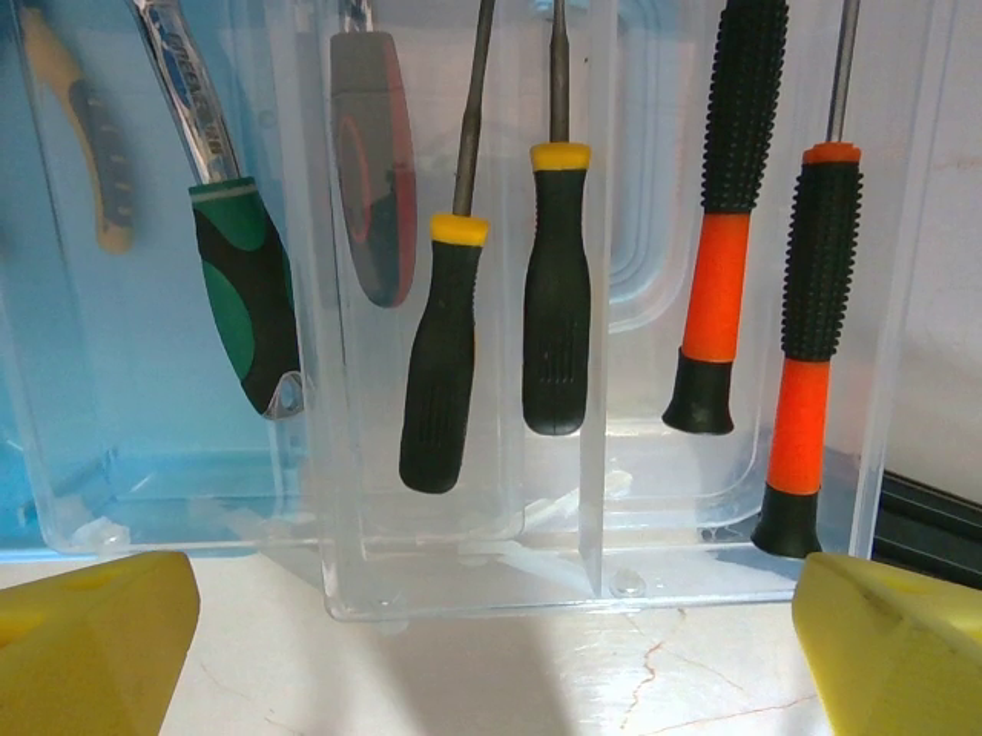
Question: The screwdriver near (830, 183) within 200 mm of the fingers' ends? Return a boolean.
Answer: true

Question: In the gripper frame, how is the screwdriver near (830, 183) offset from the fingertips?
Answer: right 71 mm, then up 50 mm, then forward 62 mm

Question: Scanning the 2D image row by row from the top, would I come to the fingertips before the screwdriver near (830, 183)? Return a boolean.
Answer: false

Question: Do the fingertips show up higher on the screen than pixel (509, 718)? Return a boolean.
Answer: true

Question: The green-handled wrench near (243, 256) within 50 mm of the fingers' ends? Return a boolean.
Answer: false

